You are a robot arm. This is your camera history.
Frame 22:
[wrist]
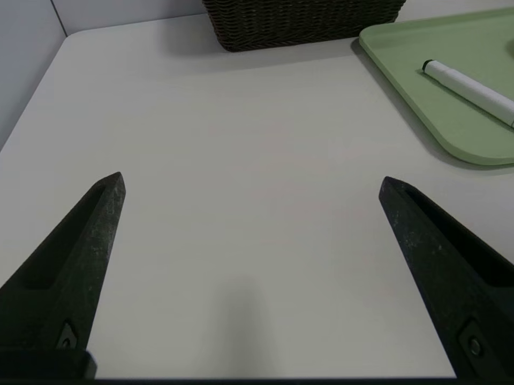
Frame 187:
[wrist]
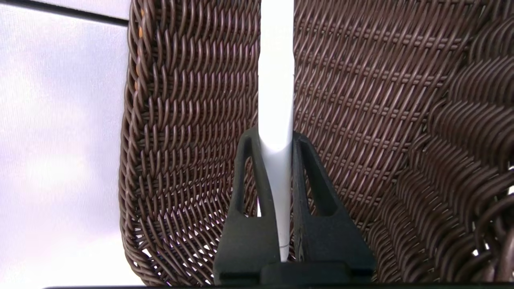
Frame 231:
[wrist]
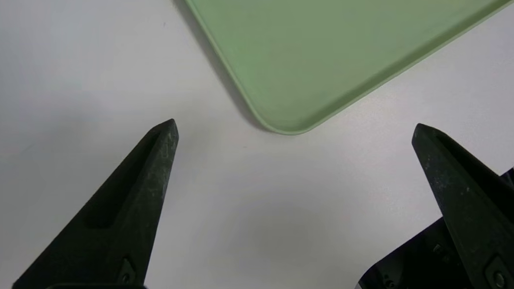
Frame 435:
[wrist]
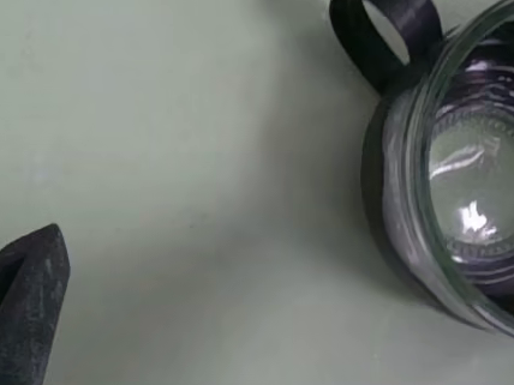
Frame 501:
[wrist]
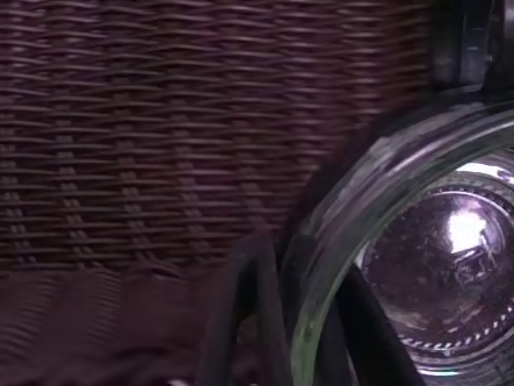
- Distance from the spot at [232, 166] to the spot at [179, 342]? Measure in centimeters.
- approximately 10.2 cm
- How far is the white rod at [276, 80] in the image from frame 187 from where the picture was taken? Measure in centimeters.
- approximately 14.9 cm
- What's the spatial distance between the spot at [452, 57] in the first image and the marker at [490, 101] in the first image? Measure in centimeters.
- approximately 10.6 cm
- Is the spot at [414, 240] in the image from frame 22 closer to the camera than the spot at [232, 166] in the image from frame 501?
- yes
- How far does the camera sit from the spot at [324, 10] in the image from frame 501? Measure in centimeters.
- approximately 29.4 cm
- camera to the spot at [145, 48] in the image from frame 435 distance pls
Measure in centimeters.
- approximately 19.7 cm
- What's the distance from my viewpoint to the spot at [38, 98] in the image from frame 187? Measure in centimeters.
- approximately 14.1 cm
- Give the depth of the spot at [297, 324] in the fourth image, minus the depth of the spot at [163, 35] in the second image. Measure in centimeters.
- 5.1 cm
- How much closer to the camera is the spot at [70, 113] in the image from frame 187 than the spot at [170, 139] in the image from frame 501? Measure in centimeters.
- 12.6 cm
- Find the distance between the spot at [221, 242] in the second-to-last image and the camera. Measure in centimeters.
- approximately 19.7 cm
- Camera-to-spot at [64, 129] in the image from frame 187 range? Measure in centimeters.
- approximately 15.7 cm
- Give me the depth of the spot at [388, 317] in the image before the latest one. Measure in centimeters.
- approximately 20.3 cm
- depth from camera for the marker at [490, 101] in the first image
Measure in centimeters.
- approximately 33.4 cm
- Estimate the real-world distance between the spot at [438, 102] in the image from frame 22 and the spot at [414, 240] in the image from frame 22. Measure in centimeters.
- approximately 29.8 cm
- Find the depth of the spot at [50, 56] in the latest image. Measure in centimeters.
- approximately 28.7 cm
